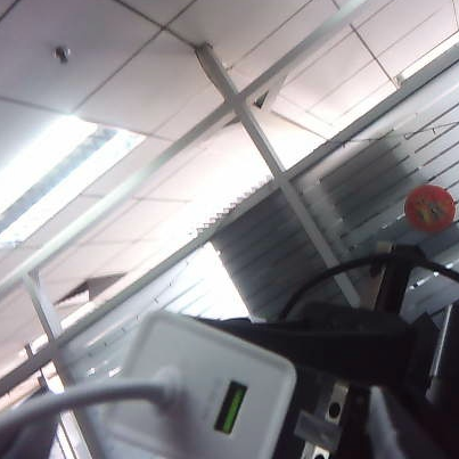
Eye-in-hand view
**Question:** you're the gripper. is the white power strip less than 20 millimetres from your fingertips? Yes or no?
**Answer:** no

